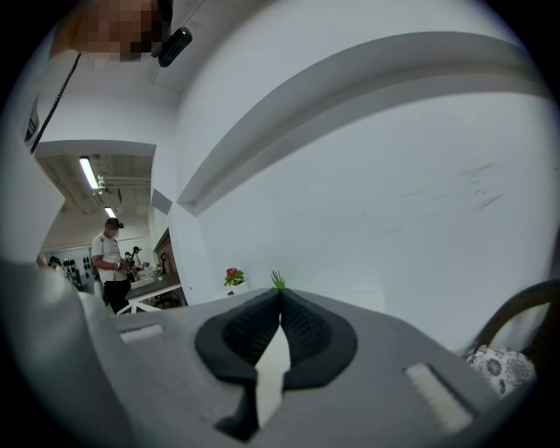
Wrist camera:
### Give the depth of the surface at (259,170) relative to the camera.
approximately 23.8 in

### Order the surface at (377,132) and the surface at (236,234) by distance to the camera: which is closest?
the surface at (377,132)

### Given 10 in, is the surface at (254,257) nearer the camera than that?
no

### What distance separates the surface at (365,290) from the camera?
approximately 15.0 in

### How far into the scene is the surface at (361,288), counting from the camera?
approximately 15.3 in

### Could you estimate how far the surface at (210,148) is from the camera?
approximately 21.7 in

